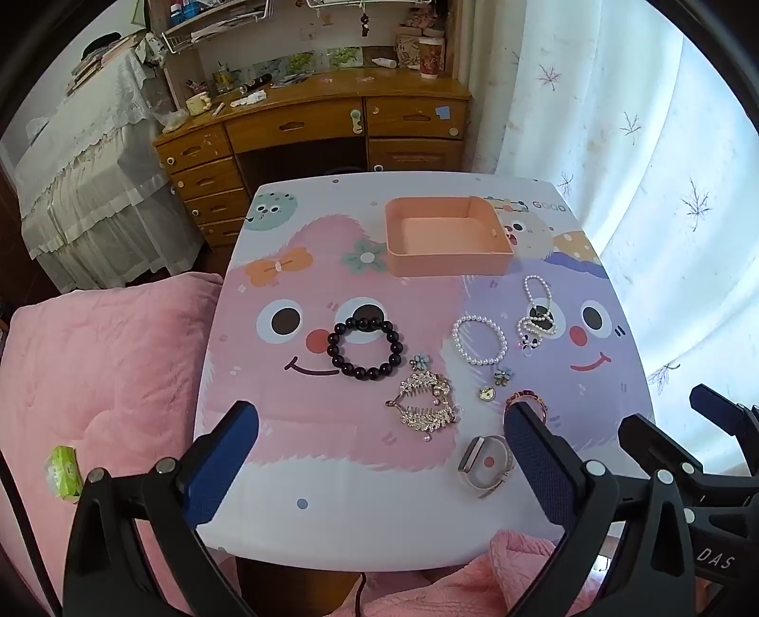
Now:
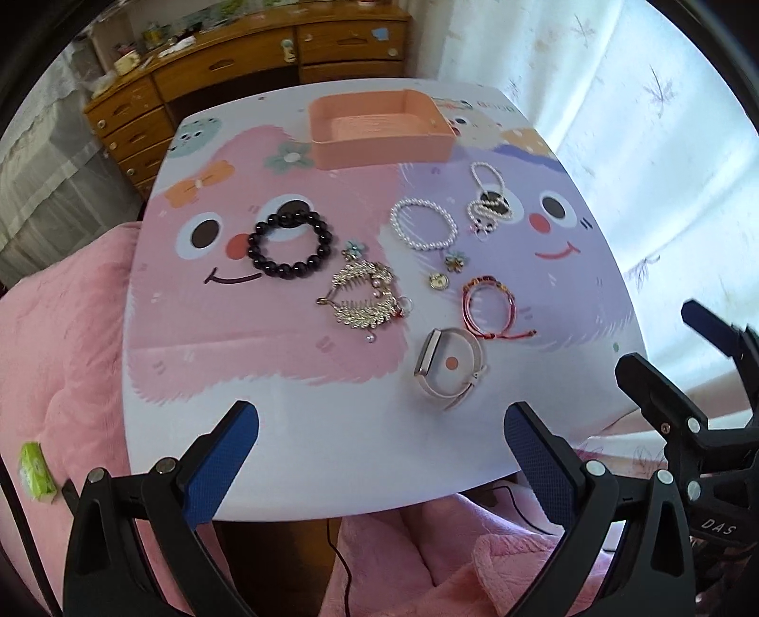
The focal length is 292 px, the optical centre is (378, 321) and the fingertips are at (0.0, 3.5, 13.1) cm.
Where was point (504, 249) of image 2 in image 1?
[544, 364]
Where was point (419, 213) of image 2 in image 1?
[477, 329]
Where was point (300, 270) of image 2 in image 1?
[374, 374]
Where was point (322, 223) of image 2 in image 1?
[395, 333]
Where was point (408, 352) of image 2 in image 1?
[455, 451]
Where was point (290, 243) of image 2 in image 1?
[365, 346]
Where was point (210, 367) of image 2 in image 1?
[286, 442]
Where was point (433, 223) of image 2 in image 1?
[488, 339]
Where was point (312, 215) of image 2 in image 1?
[386, 325]
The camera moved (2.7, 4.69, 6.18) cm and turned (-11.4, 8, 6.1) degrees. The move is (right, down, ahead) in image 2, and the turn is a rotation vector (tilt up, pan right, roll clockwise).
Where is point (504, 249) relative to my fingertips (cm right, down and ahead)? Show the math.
Same point in image 1: (544, 364)
Lens distortion: too large to triangulate
Depth by eye: about 30.6 cm
Right of the camera: about 14.4 cm
Down from the camera: about -8.3 cm
Offset = (right, down, depth) - fingertips = (14.4, -8.3, 30.6) - (0.0, 3.5, 13.1) = (14.4, -11.8, 17.5) cm
Between the fingers? no
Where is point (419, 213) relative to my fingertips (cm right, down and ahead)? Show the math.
Same point in image 1: (477, 329)
Lens distortion: too large to triangulate
Depth by eye: about 31.3 cm
Right of the camera: about 4.7 cm
Down from the camera: about -12.3 cm
Offset = (right, down, depth) - fingertips = (4.7, -12.3, 31.3) - (0.0, 3.5, 13.1) = (4.7, -15.8, 18.2) cm
Between the fingers? no
